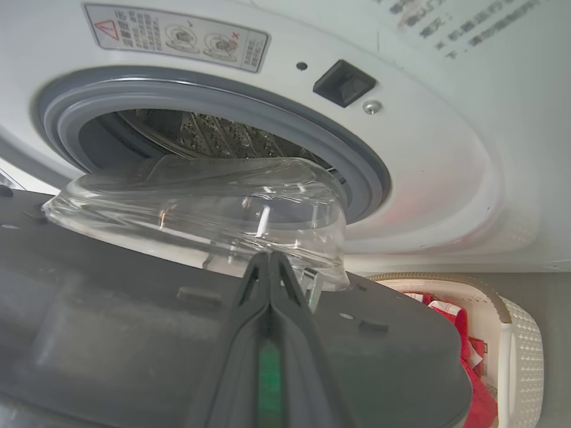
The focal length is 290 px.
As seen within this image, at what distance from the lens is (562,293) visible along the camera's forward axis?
0.388m

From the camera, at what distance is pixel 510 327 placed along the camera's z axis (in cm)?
33.4

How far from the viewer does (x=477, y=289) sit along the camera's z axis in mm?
368

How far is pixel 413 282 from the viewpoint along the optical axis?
452 mm

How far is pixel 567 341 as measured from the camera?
0.375m

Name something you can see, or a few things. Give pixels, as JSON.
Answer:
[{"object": "washer", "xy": [445, 179]}, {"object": "glass bowl", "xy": [195, 208]}, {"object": "door", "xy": [59, 310]}]

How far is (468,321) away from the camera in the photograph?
0.460 metres

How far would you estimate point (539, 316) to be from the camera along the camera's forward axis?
1.320 ft

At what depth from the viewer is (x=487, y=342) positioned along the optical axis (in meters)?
0.442
